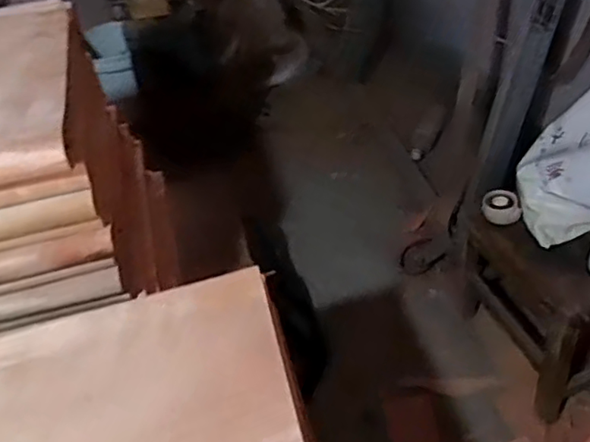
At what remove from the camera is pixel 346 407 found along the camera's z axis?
1.18m

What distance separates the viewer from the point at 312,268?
149.9 cm

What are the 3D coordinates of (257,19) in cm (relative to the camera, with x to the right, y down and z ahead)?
(-12.9, -68.9, 200.7)

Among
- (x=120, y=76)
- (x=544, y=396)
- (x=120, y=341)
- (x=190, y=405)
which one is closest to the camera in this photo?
(x=190, y=405)

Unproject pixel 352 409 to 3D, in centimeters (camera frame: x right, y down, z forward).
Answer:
(11.0, 35.7, 117.4)

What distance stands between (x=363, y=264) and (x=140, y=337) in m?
0.84

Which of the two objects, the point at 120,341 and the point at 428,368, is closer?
the point at 120,341

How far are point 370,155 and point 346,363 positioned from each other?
69.3 cm

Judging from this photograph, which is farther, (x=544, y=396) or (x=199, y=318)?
(x=544, y=396)

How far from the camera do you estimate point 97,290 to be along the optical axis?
2.954 ft

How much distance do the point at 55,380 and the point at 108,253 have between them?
8.95 inches

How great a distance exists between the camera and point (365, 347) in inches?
50.47

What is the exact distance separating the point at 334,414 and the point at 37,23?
0.88m

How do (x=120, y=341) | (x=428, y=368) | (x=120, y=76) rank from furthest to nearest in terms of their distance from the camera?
(x=120, y=76), (x=428, y=368), (x=120, y=341)

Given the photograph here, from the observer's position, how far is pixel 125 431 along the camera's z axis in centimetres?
64.8

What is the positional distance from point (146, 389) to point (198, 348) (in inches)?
2.72

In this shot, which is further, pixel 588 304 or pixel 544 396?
pixel 544 396

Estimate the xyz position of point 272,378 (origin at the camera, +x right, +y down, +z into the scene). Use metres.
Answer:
(-0.024, 0.166, 0.651)

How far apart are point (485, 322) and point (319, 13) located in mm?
1219

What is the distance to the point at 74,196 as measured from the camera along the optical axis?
82.6 cm

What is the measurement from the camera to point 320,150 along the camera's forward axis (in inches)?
72.04

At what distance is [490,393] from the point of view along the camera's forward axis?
1158 mm

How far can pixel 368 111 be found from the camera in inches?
74.00
